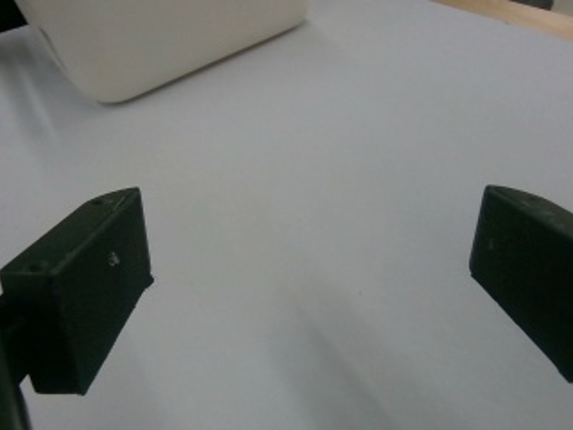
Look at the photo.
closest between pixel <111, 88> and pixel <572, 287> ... pixel <572, 287>
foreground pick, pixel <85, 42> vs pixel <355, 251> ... pixel <355, 251>
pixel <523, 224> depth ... 8.5 cm
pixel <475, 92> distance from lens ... 29.7 cm
